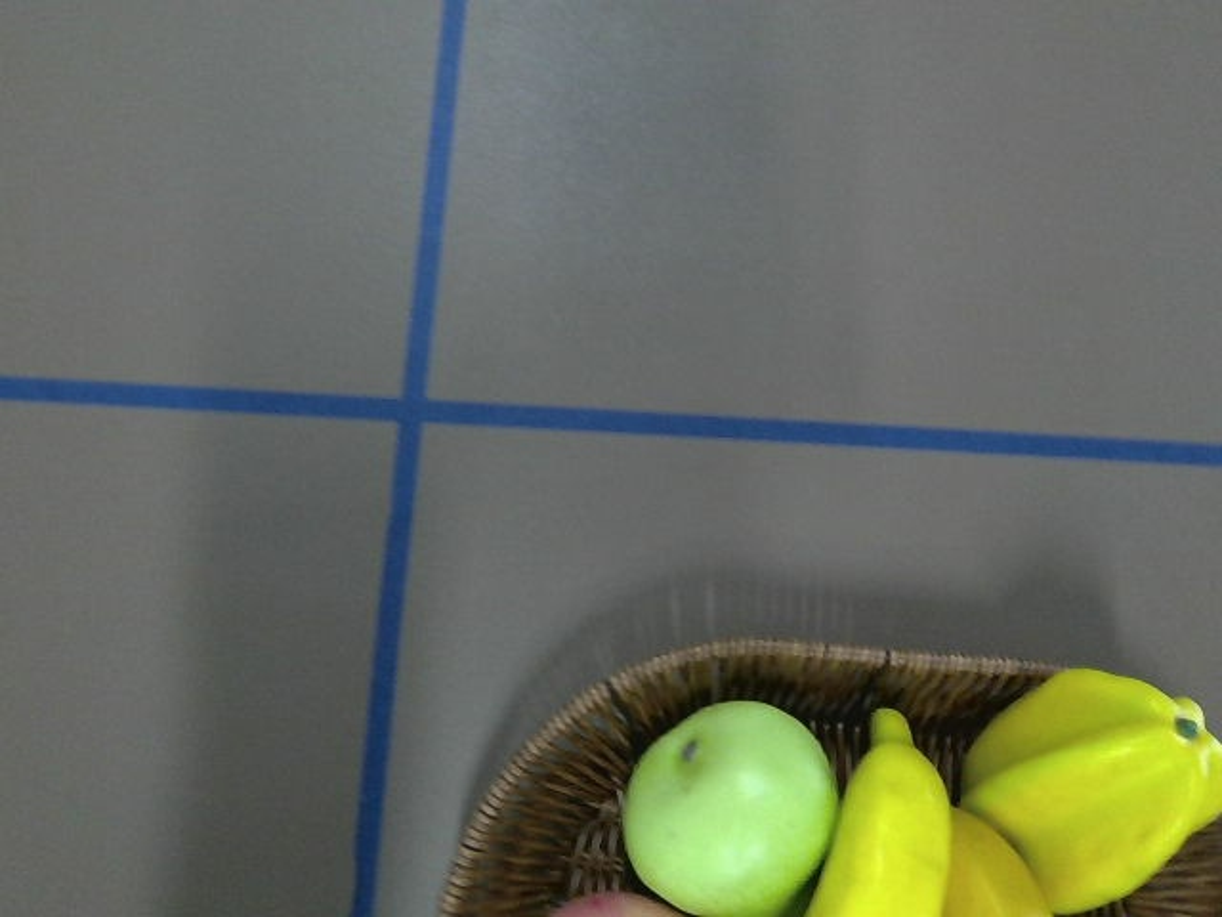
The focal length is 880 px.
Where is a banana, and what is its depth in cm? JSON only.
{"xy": [888, 860], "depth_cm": 25.4}
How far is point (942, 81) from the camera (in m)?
0.385
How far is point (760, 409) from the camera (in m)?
0.366
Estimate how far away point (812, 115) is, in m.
0.380
